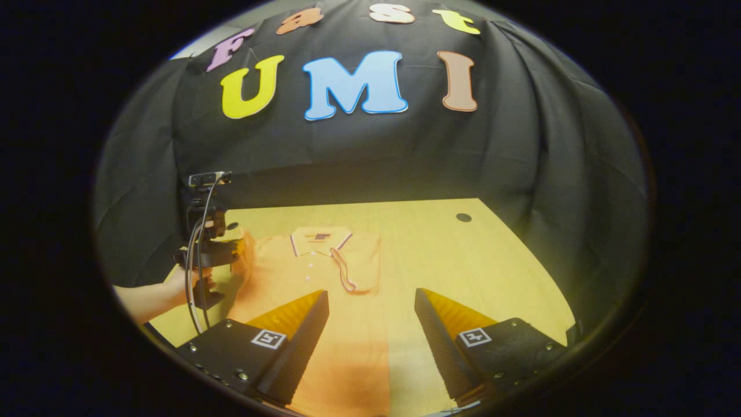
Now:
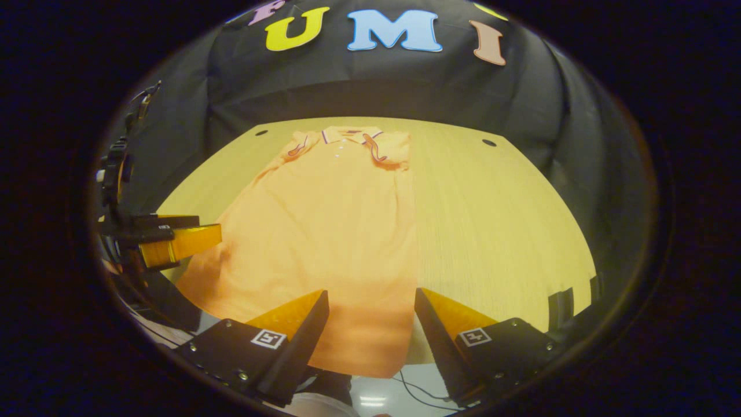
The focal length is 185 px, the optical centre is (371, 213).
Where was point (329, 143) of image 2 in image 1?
[298, 256]
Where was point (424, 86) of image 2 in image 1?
[390, 161]
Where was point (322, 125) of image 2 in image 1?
[291, 222]
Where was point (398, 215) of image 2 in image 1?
[372, 351]
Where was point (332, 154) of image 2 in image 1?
[303, 275]
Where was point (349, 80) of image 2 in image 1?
[311, 162]
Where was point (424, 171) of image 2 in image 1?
[395, 291]
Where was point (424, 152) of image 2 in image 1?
[395, 259]
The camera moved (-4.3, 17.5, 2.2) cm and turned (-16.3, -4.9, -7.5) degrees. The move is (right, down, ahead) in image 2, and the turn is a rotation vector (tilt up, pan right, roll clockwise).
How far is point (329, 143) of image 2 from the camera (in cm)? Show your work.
In image 1: (298, 256)
Lens distortion: too large to triangulate
Estimated depth ≈ 43.0 cm
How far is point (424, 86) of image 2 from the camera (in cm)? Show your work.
In image 1: (390, 161)
Lens distortion: too large to triangulate
Estimated depth ≈ 51.5 cm
